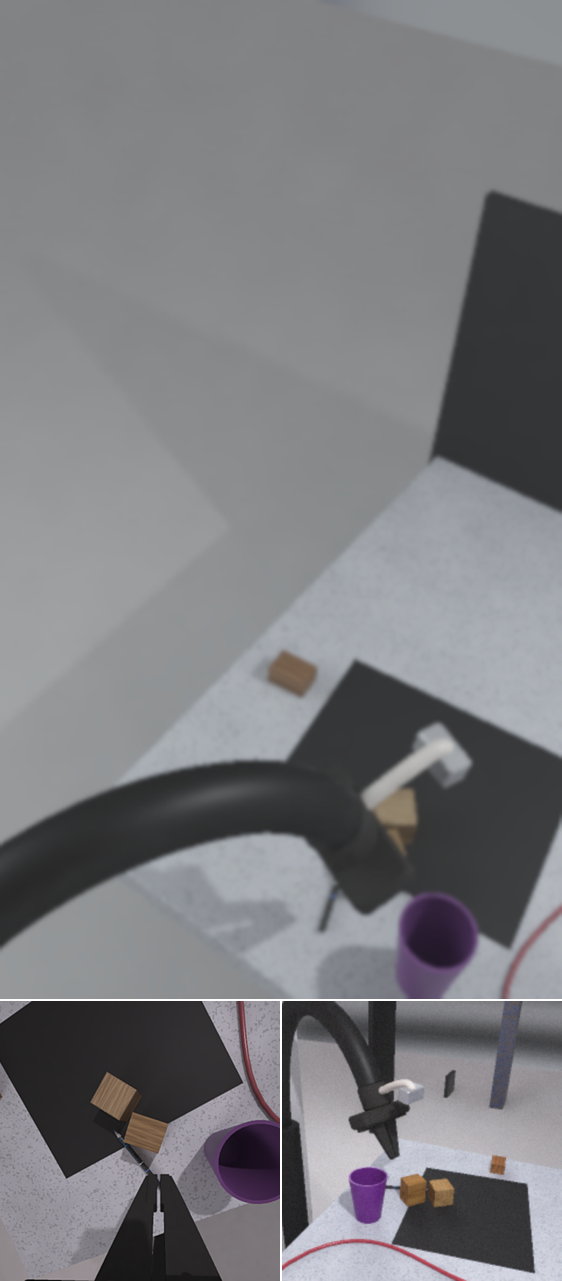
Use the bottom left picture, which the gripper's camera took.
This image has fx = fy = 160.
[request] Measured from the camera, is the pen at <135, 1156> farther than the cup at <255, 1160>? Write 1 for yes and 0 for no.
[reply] 1
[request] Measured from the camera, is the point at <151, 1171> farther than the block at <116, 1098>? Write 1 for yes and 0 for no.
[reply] 1
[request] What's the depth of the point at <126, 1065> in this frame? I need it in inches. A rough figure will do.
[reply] approx. 9in
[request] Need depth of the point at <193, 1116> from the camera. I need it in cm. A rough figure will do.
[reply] approx. 21cm
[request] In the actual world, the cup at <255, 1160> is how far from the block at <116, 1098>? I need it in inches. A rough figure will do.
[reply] approx. 7in
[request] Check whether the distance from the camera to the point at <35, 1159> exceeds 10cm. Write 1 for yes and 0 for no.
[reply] 1
